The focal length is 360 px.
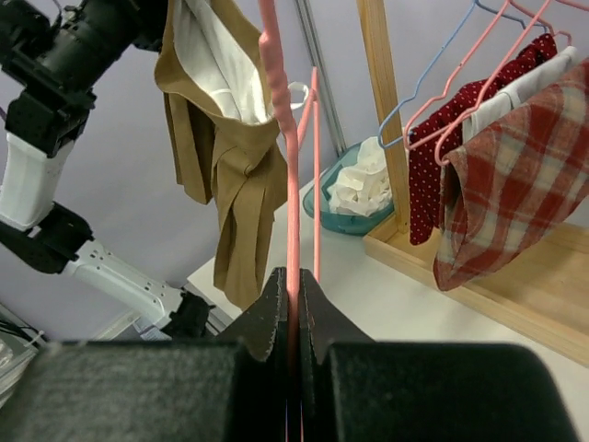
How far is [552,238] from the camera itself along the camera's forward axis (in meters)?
0.70

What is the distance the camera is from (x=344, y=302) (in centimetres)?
74.9

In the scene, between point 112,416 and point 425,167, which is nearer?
point 112,416

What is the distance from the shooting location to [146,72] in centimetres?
81.5

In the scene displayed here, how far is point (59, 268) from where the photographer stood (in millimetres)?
556

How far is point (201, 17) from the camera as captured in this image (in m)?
0.42

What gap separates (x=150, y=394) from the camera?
0.03 metres

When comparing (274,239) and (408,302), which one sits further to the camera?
(274,239)

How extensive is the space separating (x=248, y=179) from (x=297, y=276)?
0.38 m

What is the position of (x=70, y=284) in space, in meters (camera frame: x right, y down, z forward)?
(-0.531, 0.140, 0.832)

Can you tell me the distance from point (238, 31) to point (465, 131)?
307 millimetres

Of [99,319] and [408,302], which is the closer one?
[408,302]

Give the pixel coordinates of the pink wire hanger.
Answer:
(292,158)

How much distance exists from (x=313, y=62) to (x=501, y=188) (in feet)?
2.75

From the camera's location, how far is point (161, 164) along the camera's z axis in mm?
895

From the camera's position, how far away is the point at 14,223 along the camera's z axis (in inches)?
20.09

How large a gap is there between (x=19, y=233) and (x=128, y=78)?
435 mm

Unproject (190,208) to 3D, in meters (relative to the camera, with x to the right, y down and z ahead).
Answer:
(-0.294, -0.045, 0.980)
